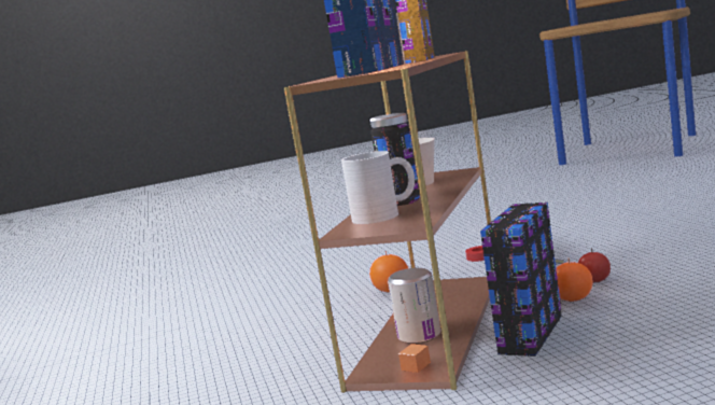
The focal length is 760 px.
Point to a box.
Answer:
(521, 278)

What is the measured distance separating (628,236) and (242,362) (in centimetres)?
89.4

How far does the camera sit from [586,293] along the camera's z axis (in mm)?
1328

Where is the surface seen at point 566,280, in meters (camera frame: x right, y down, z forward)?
(0.366, 0.136, 1.321)

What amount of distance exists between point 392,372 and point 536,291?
0.255m

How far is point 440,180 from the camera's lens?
141.7 centimetres

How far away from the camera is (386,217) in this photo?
1163 mm

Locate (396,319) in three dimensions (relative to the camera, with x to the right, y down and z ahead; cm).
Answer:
(6.6, 19.4, 126.2)

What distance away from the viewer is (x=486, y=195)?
4.900 feet

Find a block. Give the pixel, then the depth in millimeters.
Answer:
(415, 358), 1138 millimeters

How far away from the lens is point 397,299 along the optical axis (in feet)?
4.086

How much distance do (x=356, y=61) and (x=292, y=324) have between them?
622 mm

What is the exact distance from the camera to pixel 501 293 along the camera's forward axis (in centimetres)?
115.4

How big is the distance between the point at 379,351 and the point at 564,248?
61.5 centimetres

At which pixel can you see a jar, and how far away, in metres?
(397, 145), 1.229 metres

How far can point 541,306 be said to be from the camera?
1189 mm

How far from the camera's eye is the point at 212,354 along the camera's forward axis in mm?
1402
